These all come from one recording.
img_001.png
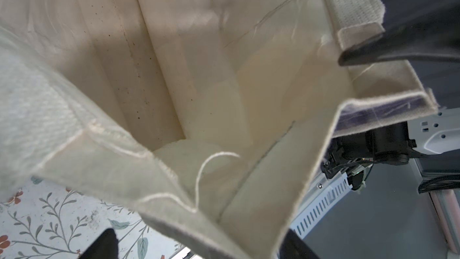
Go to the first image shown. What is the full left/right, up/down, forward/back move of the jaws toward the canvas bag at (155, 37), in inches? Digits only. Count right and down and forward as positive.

(-2.5, -1.4, 11.0)

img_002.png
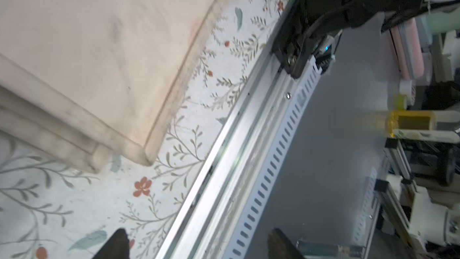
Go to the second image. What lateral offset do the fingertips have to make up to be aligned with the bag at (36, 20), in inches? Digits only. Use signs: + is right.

-3.5

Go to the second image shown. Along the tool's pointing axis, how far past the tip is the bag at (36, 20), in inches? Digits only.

2.7

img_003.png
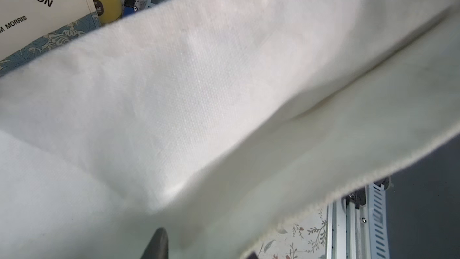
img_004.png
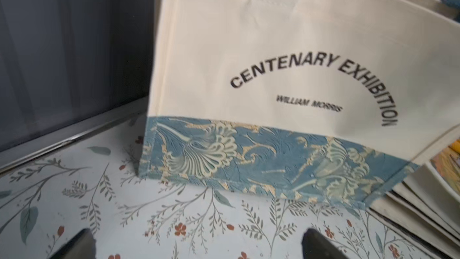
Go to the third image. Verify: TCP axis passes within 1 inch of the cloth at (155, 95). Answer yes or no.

No

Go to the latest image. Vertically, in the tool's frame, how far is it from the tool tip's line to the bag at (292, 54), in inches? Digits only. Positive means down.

-2.0

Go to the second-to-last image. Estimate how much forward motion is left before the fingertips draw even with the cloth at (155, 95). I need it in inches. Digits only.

1.3

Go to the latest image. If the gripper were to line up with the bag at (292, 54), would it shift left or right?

right

